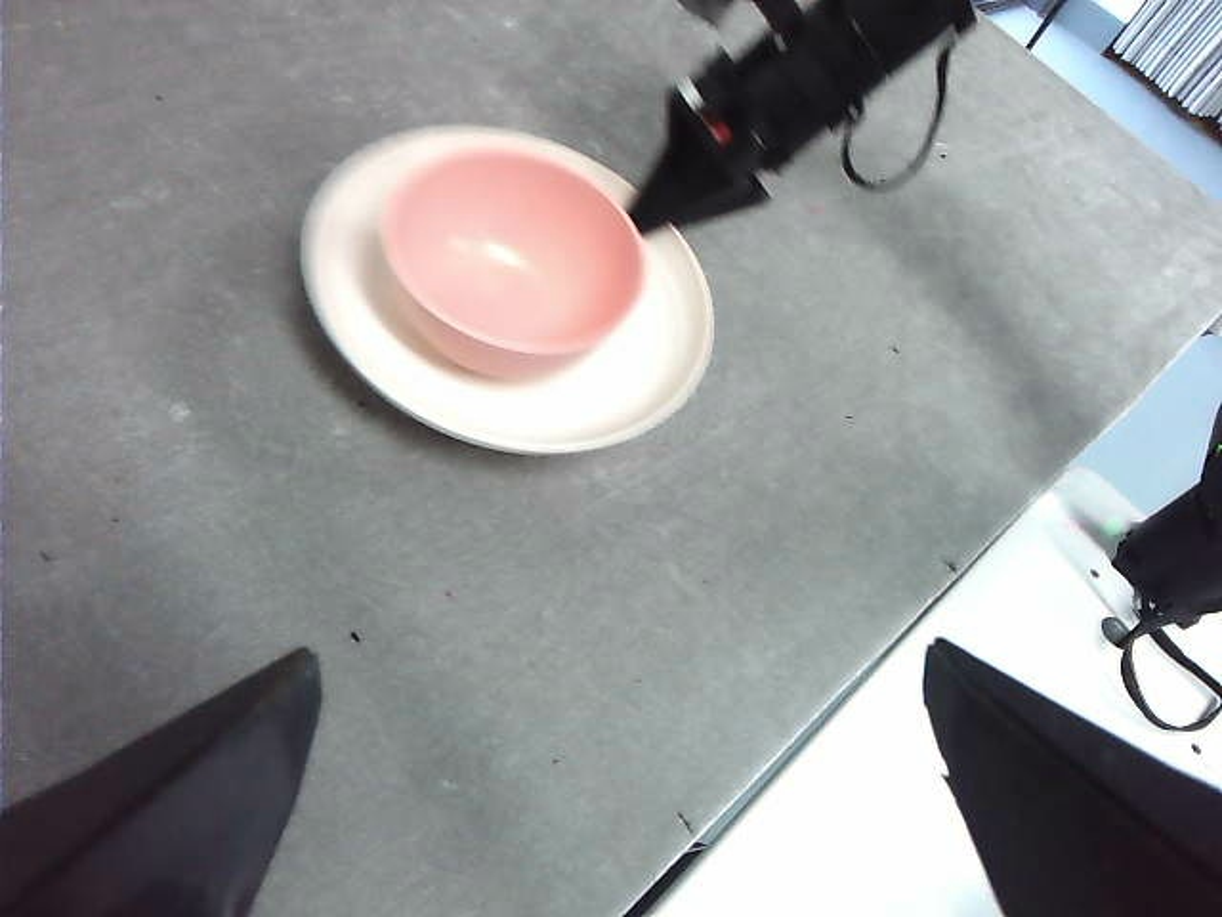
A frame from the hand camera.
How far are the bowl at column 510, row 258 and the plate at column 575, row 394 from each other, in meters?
0.090 m

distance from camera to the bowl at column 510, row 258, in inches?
19.1 in

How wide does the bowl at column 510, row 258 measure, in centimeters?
12.7 cm

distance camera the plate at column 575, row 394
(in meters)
0.460 m

